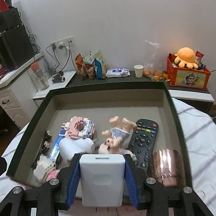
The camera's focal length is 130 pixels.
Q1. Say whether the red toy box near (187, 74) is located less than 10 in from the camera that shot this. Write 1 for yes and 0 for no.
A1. 0

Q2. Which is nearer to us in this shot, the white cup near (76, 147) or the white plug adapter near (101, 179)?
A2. white plug adapter

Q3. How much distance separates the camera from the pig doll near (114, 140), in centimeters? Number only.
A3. 17.5

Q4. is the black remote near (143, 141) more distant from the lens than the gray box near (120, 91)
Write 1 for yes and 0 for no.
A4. 0

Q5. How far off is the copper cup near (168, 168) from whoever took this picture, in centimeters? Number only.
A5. 14.0

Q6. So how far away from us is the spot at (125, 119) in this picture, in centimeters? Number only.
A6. 18.1

